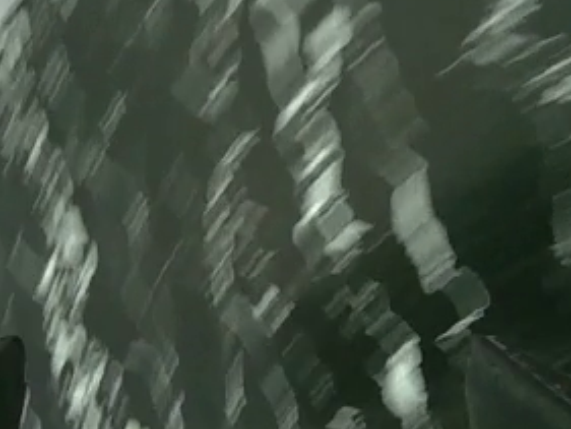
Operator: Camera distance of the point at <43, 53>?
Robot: 533 mm
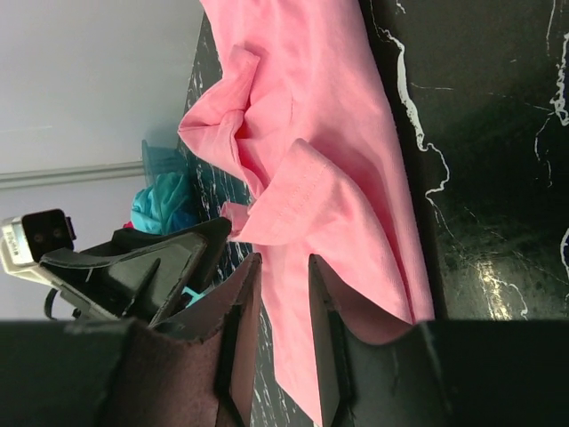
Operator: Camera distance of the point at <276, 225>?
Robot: 208 mm
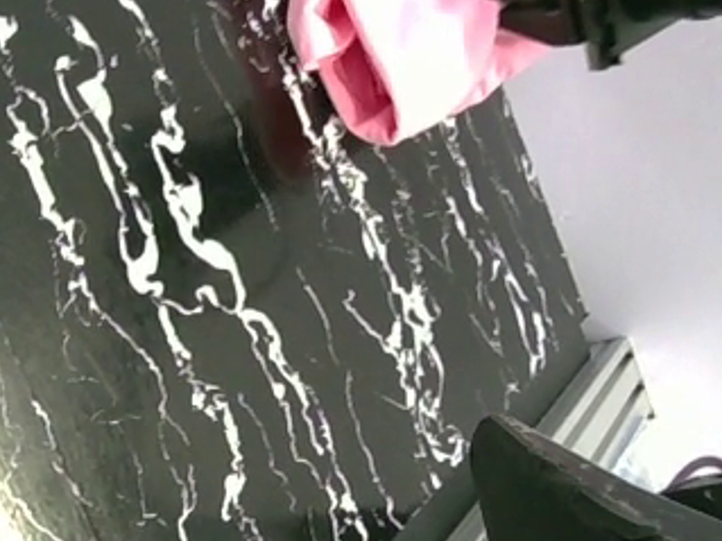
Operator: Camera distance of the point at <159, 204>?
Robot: 382 mm
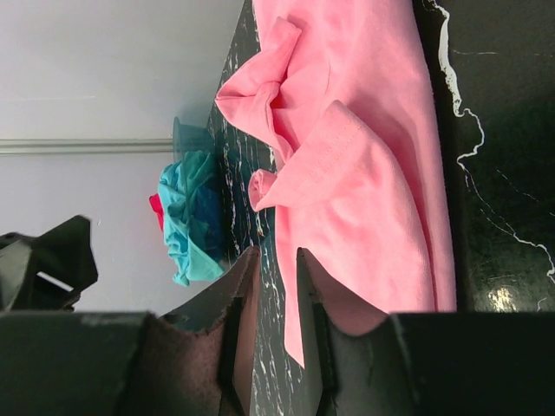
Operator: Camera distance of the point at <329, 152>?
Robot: 193 mm
